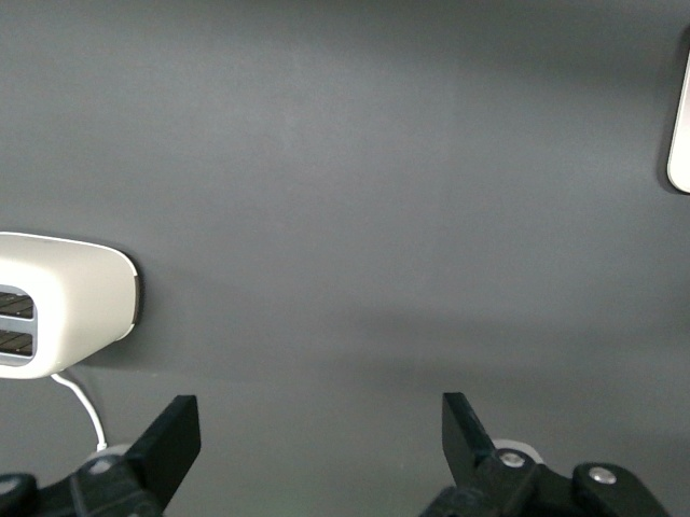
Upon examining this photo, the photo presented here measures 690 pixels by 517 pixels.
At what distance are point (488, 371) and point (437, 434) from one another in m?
0.122

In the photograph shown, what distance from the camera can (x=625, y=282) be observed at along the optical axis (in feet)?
1.877

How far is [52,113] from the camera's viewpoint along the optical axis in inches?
22.08

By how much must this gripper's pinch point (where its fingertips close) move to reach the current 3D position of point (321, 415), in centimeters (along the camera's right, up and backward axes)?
(-2.9, -16.2, -45.0)

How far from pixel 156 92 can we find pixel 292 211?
0.240m

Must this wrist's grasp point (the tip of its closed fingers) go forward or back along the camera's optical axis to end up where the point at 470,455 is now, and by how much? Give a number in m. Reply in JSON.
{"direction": "back", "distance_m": 0.049}

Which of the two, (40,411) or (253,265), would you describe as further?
(40,411)

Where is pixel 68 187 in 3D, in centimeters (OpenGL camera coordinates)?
(-38.9, 10.5, -57.5)

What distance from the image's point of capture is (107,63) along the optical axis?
21.62 inches

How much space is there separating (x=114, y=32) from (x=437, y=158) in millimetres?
455

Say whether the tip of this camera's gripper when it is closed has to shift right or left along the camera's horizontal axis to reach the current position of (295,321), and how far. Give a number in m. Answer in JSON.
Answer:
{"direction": "left", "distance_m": 0.064}

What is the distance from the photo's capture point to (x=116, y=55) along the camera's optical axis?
0.547m

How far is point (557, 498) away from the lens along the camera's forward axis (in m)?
0.099

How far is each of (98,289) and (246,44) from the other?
1.181 feet

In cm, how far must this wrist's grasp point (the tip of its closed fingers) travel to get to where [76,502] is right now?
8.7

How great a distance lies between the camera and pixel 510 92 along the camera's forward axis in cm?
54.0

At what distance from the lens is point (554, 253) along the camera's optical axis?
1.867 feet

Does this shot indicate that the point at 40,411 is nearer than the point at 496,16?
No

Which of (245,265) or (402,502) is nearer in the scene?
(245,265)

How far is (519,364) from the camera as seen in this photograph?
594 mm

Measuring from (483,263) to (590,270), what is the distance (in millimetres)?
147

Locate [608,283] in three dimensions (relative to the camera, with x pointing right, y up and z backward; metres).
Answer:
(0.360, -0.029, -0.573)

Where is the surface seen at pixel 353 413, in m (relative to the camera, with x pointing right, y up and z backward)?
(0.007, -0.220, -0.612)

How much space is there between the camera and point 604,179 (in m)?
0.553

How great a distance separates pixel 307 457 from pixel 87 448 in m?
0.338
